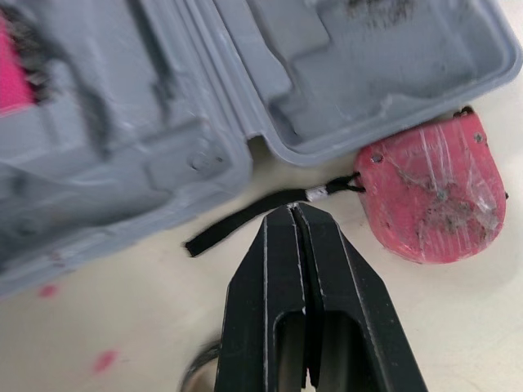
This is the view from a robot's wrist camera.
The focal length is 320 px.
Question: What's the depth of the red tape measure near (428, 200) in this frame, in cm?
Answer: About 13.2 centimeters.

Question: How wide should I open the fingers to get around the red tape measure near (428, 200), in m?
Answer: Best guess: 0.060 meters.

